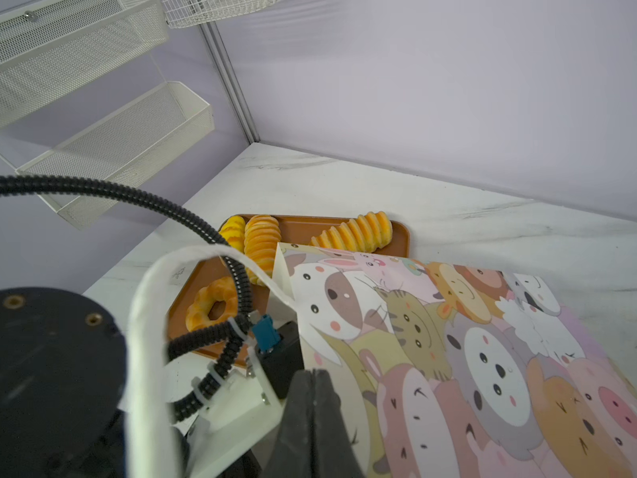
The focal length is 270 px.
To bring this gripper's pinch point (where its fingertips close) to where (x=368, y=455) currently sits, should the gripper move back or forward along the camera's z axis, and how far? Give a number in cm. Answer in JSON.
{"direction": "forward", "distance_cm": 1.8}

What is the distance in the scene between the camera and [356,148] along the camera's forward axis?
62.5cm

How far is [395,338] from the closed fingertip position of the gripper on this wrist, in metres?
0.08

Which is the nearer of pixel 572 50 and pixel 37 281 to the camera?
pixel 572 50

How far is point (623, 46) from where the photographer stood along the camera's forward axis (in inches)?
11.89

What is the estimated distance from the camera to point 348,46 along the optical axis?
1.566 feet

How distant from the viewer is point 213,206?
0.64 m

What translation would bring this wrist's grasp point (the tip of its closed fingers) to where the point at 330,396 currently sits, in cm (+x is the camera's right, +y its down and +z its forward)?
(0.8, -0.5, -1.6)

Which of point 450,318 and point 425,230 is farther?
point 425,230

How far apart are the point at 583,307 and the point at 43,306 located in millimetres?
483

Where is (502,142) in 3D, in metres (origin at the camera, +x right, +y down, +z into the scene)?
(0.295, -0.146, 0.438)

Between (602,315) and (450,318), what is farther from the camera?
(602,315)

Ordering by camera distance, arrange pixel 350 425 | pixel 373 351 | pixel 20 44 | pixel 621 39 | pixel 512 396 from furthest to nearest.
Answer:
1. pixel 20 44
2. pixel 621 39
3. pixel 512 396
4. pixel 373 351
5. pixel 350 425

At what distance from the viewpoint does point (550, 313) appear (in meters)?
0.26

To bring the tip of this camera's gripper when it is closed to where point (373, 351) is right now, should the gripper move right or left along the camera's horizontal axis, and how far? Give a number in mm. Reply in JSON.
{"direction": "right", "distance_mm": 34}

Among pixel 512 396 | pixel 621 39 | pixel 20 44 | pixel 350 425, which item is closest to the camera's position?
pixel 350 425

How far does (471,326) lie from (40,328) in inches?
9.31

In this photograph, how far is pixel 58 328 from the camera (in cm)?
8.8

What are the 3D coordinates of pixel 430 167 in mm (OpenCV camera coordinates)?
(224, -135, 545)

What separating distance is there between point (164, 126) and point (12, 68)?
26.6cm

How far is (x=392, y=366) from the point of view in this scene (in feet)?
0.48

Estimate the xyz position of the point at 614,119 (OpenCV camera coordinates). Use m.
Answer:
(0.372, -0.141, 0.346)

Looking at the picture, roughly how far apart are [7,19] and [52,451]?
0.64m

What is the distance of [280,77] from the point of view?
614 mm

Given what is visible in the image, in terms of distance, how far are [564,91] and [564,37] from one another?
6.2 centimetres

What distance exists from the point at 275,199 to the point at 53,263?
1.573ft

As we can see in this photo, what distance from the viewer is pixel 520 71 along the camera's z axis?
1.199ft
